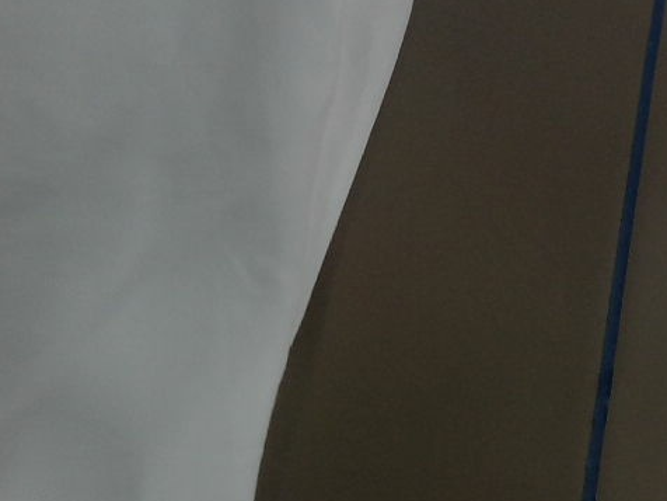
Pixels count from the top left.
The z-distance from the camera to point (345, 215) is 24 centimetres.
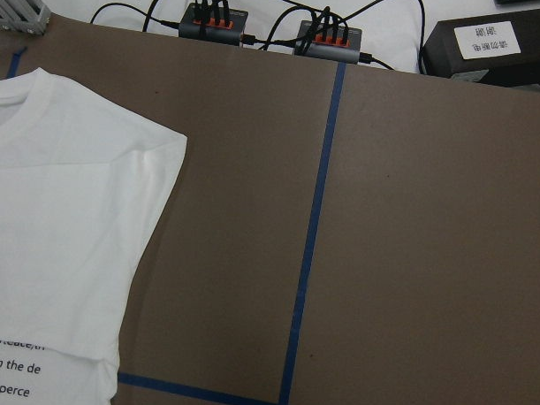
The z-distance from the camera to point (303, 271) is 45 centimetres.
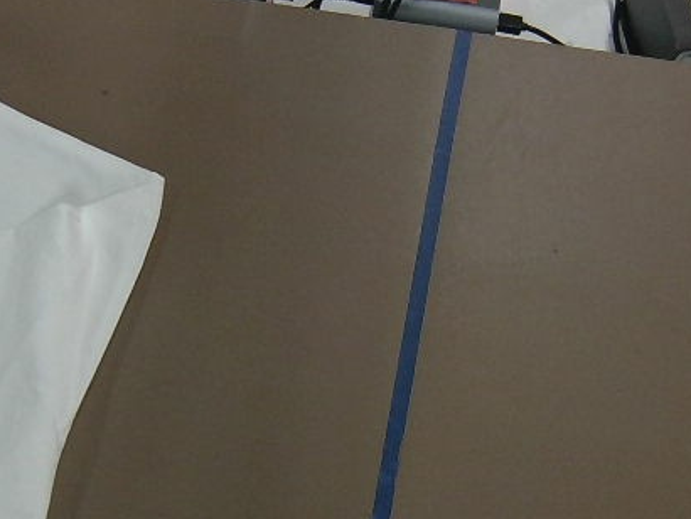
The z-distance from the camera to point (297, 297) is 46 centimetres.
